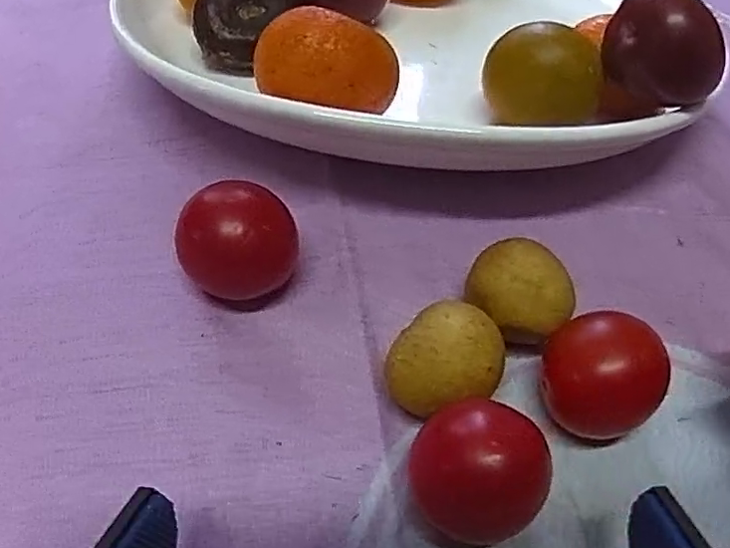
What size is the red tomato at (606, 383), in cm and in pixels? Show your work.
Real size ≈ 2.9 cm
Edge pixels: (606, 311), (606, 439)
Apparent size = 439 - 311 = 128 px
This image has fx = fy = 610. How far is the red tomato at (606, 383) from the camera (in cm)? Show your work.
Distance from the camera = focal length × real size / apparent size = 610 × 2.9 / 128 = 13.8 cm
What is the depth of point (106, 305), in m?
0.15
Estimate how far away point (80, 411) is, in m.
0.14
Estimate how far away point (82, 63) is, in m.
0.22
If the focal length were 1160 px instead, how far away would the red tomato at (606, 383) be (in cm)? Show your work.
Distance from the camera = focal length × real size / apparent size = 1160 × 2.9 / 128 = 26.3 cm
